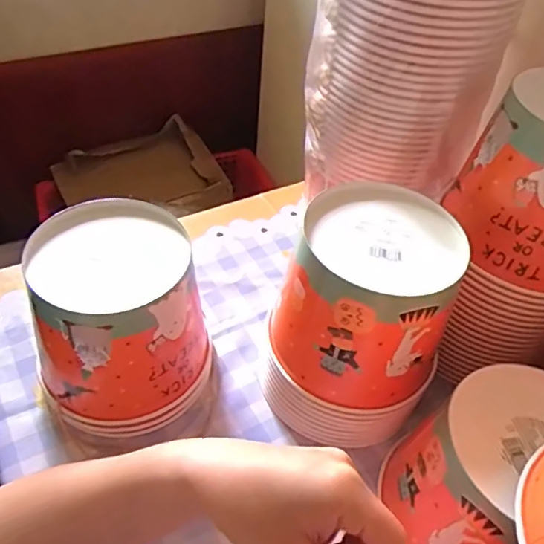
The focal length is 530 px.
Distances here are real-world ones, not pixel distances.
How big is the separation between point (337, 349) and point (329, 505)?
177 millimetres

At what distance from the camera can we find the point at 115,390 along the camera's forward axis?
0.448 meters

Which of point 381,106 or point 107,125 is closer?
point 381,106

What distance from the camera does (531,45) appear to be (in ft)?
1.752

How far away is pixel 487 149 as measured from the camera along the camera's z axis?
44.6cm

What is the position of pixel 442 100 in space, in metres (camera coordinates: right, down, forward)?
(0.149, -0.150, 0.467)

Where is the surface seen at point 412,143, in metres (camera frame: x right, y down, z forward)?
(0.133, -0.121, 0.505)

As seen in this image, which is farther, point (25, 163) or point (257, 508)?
point (25, 163)

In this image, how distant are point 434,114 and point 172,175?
703mm

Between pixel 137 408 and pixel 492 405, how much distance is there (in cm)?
29.3

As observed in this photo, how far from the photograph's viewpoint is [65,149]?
1.036 m

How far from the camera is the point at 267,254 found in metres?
0.675

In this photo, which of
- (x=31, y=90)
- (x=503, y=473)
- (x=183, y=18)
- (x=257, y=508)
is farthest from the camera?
(x=183, y=18)

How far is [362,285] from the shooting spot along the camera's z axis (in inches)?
15.05

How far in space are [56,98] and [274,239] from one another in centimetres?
53.0

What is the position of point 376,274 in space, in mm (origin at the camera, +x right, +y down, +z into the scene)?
(78, 2, 397)

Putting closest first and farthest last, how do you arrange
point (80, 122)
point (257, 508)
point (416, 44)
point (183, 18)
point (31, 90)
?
point (257, 508), point (416, 44), point (31, 90), point (80, 122), point (183, 18)

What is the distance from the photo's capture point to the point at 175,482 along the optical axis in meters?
0.275

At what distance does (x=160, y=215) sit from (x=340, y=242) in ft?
0.542

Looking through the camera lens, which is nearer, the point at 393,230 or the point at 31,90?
the point at 393,230

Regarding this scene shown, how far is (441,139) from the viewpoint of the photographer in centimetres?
49.8

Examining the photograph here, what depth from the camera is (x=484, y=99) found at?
0.510m

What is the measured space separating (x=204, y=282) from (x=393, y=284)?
289 mm
